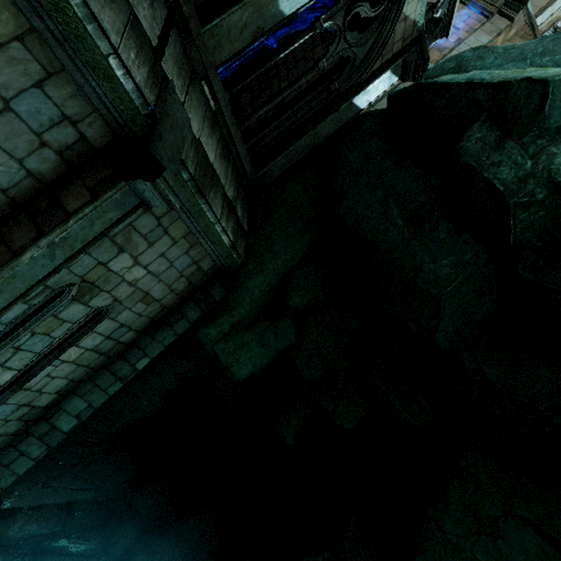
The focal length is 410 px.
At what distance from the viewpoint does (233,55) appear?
19.5 feet

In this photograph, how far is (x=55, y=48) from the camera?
3921 mm

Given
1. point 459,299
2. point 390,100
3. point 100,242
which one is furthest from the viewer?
point 390,100

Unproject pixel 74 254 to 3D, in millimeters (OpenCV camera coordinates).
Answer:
(-2321, -307, 5034)

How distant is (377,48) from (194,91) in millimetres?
4943

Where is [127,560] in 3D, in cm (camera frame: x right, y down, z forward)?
(-526, 985, 1526)

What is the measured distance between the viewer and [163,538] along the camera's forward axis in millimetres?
15056

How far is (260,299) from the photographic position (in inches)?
344

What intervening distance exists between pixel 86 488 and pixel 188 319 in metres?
8.30

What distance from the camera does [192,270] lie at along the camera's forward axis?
8053mm

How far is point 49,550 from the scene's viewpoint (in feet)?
48.1

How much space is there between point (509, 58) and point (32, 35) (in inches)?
266

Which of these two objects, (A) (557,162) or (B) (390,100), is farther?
(B) (390,100)

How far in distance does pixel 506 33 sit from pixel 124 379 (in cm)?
1674

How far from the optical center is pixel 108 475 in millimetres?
13567

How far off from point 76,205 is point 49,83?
119 centimetres

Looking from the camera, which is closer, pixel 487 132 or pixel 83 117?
pixel 83 117

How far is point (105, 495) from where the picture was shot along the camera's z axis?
14.2m

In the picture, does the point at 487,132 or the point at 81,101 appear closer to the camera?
the point at 81,101

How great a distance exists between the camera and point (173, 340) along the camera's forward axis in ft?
28.2

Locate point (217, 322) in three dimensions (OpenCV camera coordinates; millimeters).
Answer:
(-1246, 850, 8665)

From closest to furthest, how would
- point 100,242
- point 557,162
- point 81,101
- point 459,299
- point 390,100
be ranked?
point 81,101
point 557,162
point 459,299
point 100,242
point 390,100

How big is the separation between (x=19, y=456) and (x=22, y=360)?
2.58 metres
